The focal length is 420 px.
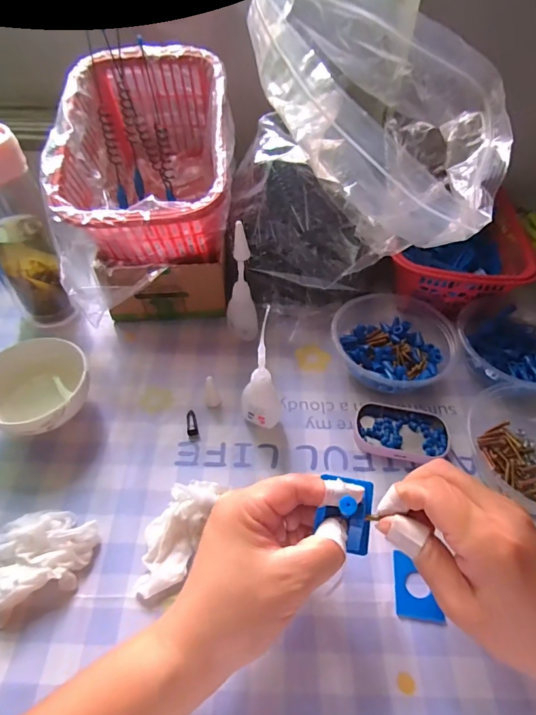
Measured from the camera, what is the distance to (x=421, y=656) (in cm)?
26.9

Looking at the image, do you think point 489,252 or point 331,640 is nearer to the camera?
point 331,640

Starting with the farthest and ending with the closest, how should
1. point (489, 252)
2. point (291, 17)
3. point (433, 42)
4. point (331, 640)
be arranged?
point (489, 252)
point (291, 17)
point (433, 42)
point (331, 640)

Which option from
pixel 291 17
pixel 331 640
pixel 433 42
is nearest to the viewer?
pixel 331 640

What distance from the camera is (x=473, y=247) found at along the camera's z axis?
48.3 cm

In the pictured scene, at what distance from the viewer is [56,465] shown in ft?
1.15

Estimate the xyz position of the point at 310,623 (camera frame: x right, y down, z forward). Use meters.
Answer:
(0.029, 0.179, 0.280)

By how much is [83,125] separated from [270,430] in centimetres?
35.5

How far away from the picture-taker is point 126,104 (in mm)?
444

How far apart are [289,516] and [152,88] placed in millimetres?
465

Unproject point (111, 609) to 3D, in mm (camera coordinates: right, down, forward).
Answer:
(-106, 170, 281)

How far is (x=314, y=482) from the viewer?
0.25 meters

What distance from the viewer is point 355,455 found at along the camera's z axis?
360 mm

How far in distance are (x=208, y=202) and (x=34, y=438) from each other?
0.824 ft

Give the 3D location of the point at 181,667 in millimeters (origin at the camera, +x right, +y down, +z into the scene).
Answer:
(-42, 149, 200)

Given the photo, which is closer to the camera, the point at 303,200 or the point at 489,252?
the point at 303,200

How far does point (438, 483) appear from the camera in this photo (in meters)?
0.23

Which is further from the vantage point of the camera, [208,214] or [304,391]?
[304,391]

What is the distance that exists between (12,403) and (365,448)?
30.6 cm

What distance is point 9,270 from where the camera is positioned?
1.339 feet

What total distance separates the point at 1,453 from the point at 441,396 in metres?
0.40

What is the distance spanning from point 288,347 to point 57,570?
0.902ft

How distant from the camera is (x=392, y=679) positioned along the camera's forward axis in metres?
0.26
